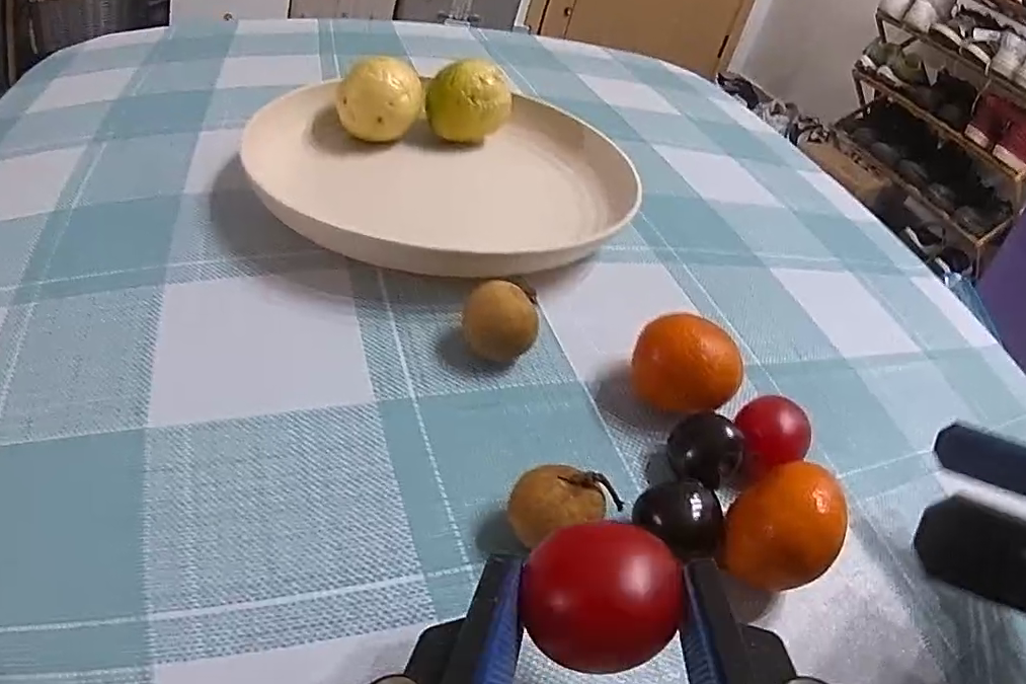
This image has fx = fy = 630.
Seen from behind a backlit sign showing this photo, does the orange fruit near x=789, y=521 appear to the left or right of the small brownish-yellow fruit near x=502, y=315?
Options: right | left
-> left
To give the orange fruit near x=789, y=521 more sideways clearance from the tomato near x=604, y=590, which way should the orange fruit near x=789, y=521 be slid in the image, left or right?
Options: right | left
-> right
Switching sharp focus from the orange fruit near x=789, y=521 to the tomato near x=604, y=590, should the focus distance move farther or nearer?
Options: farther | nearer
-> nearer
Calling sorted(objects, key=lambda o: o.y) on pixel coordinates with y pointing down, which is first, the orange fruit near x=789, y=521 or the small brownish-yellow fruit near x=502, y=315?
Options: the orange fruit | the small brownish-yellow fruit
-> the small brownish-yellow fruit
